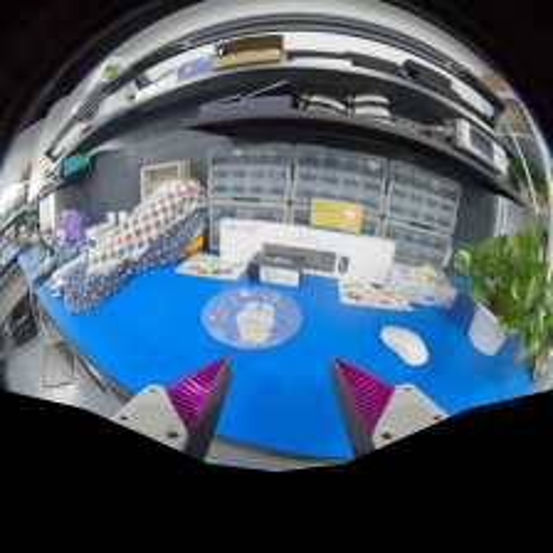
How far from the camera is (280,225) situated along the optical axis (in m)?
0.606

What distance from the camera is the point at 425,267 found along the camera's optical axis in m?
0.503

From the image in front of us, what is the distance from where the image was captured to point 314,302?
514mm

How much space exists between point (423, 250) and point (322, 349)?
0.504m

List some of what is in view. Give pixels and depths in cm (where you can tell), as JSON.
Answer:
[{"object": "yellow label", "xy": [336, 216], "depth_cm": 55.6}, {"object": "leafy green plant", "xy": [512, 277]}, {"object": "mouse", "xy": [406, 346], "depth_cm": 34.0}, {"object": "low white rectangular box", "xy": [302, 260], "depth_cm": 60.6}, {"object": "blue table", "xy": [174, 334], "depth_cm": 37.9}, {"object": "chequered cloth", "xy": [141, 235], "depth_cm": 57.5}]

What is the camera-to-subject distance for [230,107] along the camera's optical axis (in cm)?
47.6

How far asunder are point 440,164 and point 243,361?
0.916m

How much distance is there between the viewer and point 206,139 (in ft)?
2.442

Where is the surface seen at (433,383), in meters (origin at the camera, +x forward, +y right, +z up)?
(0.275, 0.286, -0.198)

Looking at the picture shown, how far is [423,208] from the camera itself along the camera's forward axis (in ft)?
1.757

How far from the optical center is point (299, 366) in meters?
0.337

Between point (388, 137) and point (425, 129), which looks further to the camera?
point (388, 137)

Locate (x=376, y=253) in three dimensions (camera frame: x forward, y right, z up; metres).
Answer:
(0.570, 0.284, 0.065)

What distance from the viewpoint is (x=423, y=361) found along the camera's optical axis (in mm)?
316

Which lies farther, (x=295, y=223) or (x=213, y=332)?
(x=295, y=223)

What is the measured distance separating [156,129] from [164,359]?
41.69 inches

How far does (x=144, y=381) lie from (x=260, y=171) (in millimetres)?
622

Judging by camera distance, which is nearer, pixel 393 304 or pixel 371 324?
pixel 371 324
